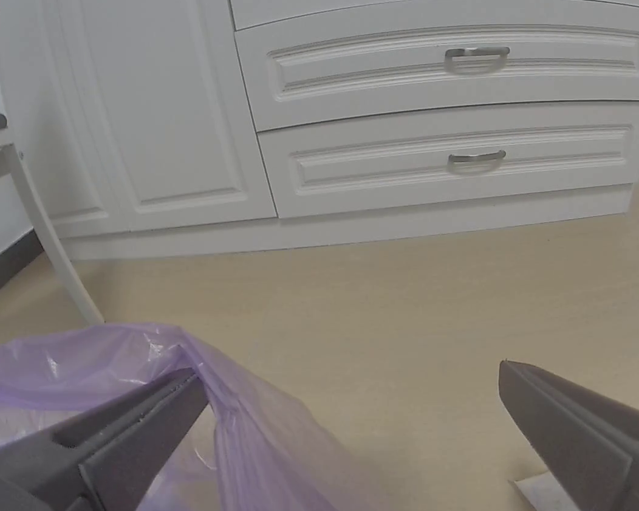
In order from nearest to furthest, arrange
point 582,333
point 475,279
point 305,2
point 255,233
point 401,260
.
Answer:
point 582,333
point 305,2
point 475,279
point 401,260
point 255,233

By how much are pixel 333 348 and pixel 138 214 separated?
56.4cm

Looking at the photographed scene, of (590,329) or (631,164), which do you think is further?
(631,164)

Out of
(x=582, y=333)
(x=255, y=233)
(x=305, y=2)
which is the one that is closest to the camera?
(x=582, y=333)

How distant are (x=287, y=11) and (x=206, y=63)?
17.2 cm

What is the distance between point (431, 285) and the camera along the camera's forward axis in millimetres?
515

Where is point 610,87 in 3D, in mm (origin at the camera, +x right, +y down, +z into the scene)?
(528, -291, 377)

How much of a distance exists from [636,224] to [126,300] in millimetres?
1144

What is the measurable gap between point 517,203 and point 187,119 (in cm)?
67.8

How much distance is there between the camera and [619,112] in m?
0.40

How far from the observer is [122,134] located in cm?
58.7

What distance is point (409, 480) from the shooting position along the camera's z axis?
0.28 meters

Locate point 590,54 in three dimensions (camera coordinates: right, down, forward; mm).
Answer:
(469, -335, 356)

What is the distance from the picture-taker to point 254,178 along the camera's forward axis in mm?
605

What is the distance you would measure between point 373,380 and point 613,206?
64.4 cm

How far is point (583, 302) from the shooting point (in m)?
0.39

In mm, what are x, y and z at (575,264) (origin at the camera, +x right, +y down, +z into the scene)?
(454, 28, 458)

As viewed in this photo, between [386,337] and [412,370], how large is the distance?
69mm

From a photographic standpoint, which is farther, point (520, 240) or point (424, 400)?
point (520, 240)

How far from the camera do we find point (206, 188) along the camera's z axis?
633mm

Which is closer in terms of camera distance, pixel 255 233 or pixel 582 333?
pixel 582 333

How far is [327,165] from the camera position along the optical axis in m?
0.57

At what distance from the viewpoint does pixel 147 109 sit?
1.799ft
